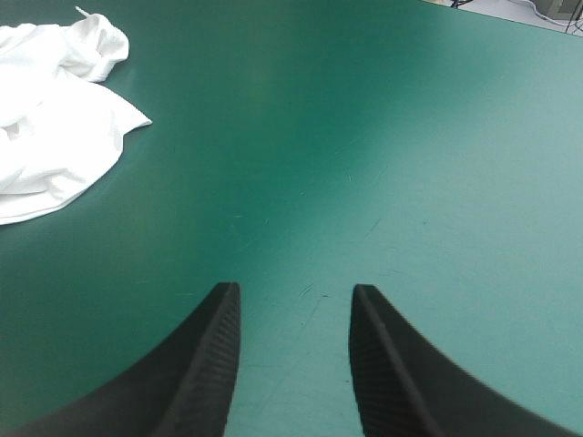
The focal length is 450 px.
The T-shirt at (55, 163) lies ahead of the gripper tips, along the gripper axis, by 24 centimetres.
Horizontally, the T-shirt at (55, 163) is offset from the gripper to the left.
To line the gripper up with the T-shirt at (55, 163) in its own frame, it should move 19 centimetres to the left and 3 centimetres down.
